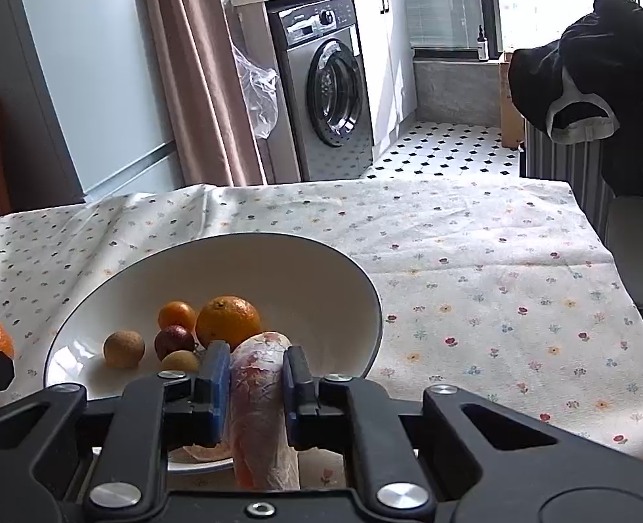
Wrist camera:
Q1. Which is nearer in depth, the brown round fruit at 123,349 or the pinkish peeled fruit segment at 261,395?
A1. The pinkish peeled fruit segment

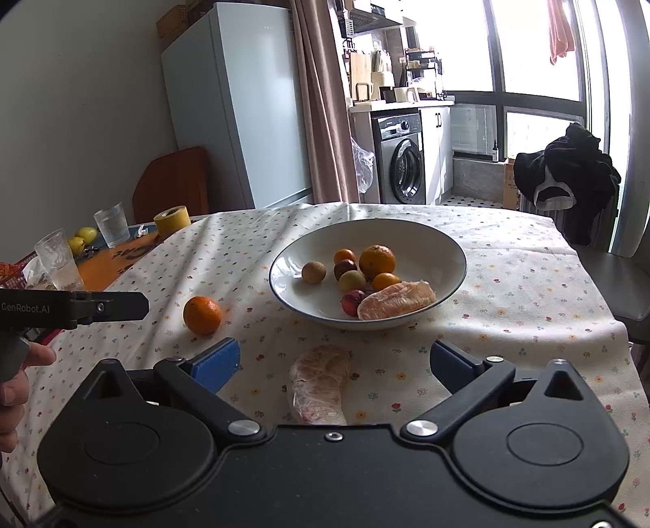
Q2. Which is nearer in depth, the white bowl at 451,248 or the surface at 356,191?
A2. The white bowl at 451,248

